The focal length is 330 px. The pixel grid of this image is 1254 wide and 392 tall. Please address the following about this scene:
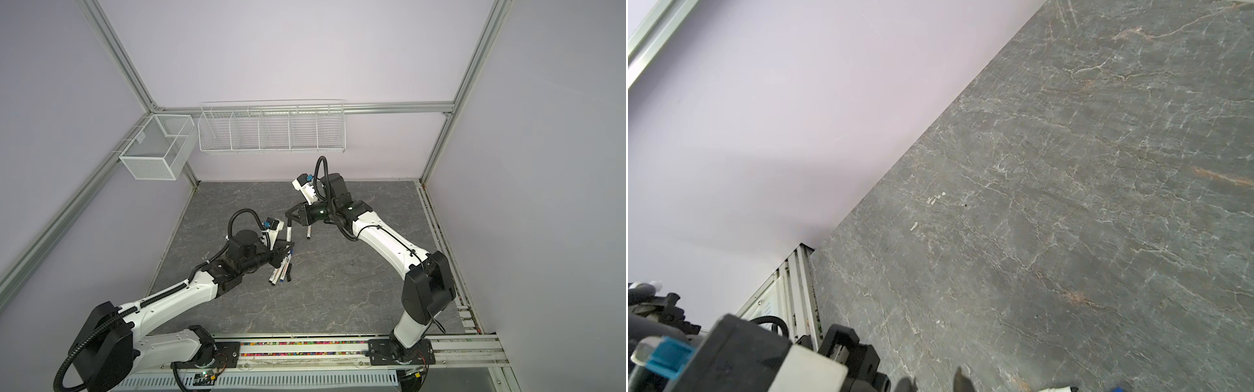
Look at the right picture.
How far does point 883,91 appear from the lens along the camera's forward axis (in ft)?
2.003

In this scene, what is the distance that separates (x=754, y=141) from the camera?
22.10 inches

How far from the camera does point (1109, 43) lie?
1.589ft

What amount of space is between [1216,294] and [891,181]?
49.2cm

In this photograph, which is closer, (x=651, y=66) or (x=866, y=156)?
(x=651, y=66)

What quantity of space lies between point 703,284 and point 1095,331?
717 millimetres

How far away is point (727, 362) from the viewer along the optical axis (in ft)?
0.316

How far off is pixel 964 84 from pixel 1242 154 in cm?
45.7

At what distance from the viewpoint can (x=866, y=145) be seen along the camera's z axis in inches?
25.29

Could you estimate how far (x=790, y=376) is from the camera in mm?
100

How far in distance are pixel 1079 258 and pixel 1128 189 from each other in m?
0.088

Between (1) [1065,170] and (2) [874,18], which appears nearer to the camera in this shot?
(1) [1065,170]

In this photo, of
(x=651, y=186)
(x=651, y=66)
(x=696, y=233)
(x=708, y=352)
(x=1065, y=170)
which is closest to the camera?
(x=708, y=352)

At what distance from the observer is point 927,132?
637 millimetres

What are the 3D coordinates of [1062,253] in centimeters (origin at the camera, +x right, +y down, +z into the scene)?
(13.7, 6.1, 37.1)

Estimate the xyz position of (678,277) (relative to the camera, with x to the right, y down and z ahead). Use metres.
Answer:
(-0.511, 0.149, 0.622)

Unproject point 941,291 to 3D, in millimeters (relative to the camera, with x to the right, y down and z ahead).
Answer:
(2, 120, 438)

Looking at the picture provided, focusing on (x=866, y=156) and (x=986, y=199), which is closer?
(x=986, y=199)

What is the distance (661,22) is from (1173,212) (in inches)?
25.40

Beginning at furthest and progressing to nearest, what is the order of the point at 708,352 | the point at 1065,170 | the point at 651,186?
the point at 651,186 > the point at 1065,170 > the point at 708,352

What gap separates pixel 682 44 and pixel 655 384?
51.8 cm

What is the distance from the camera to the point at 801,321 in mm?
580

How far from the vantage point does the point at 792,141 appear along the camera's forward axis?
58.6 cm
